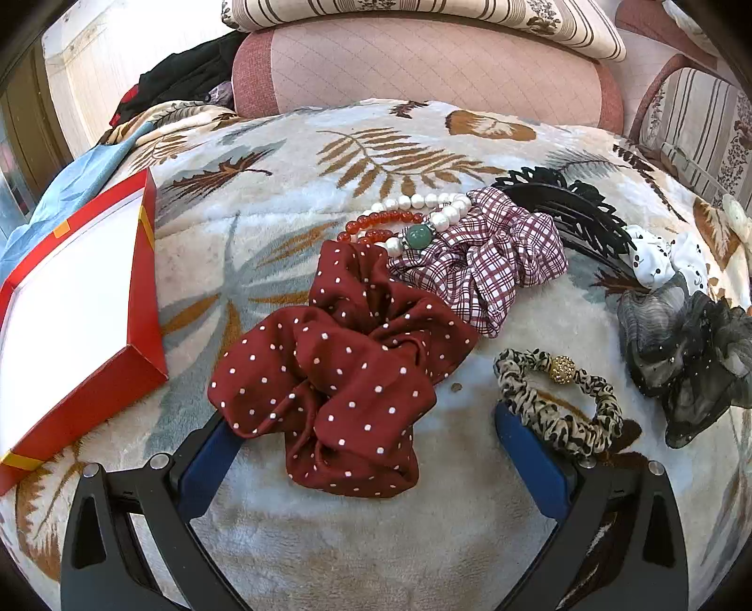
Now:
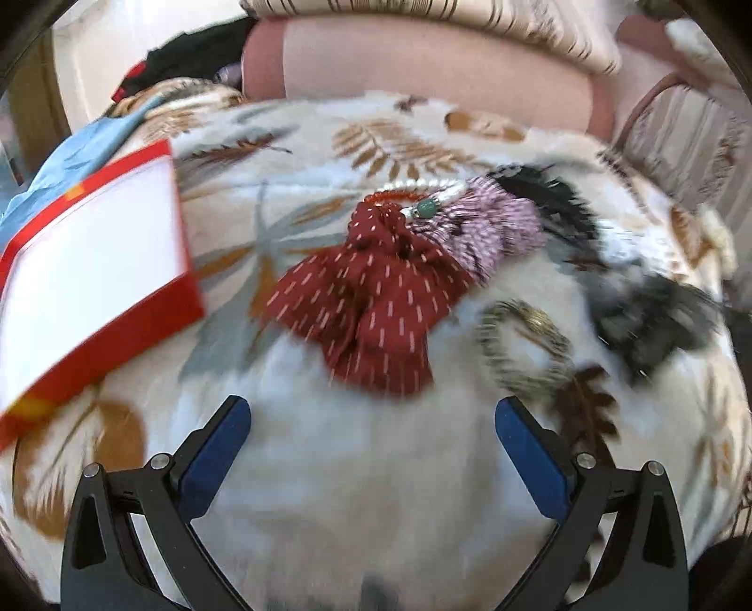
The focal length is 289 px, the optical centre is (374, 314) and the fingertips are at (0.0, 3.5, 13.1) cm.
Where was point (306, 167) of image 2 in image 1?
[285, 190]
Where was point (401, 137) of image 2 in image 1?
[396, 144]
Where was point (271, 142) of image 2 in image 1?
[253, 163]
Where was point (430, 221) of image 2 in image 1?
[423, 252]
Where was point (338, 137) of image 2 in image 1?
[324, 151]
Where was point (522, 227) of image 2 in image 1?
[539, 251]
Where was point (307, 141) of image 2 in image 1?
[292, 159]
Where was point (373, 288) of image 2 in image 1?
[333, 369]
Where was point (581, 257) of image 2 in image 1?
[612, 276]
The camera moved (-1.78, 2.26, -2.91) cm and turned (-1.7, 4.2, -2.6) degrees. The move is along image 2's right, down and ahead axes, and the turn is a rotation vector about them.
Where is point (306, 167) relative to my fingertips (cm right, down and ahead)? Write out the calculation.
In image 1: (285, 190)
Lens distortion: large, but it has little effect on this depth
Corrected for the turn = (285, 190) rotated by (1.7, -4.2, 2.6) degrees = (266, 172)
Disparity in x = 266 - 306 = -40 px
Pixels from centre = 266 - 374 = -108 px
Depth = (focal length * move right - pixels from centre * move ahead) / disparity = (289 * (-1.78) - (-108) * (-2.91)) / (-40) = (-514.42 - 314.28) / (-40) = -828.7 / (-40) = 20.7 cm
Right of the camera: about -5.5 cm
Down from the camera: about -11.9 cm
Offset = (right, down, depth) - fingertips = (-5.5, -11.9, 20.7) - (0.0, 3.5, 13.1) = (-5.5, -15.4, 7.6) cm
Would closing now pinch that exact spot? no
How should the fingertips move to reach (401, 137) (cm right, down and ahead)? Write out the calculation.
In image 1: (396, 144)
Lens distortion: large, but it has little effect on this depth
Corrected for the turn = (396, 144) rotated by (1.7, -4.2, 2.6) degrees = (383, 134)
Disparity in x = 383 - 401 = -18 px
Pixels from centre = 383 - 374 = 9 px
Depth = (focal length * move right - pixels from centre * move ahead) / disparity = (289 * (-1.78) - 9 * (-2.91)) / (-18) = (-514.42 - (-26.19)) / (-18) = -488.23 / (-18) = 27.1 cm
Right of the camera: about 3.0 cm
Down from the camera: about -19.3 cm
Offset = (right, down, depth) - fingertips = (3.0, -19.3, 27.1) - (0.0, 3.5, 13.1) = (3.0, -22.8, 14.0) cm
Would closing now pinch that exact spot? no
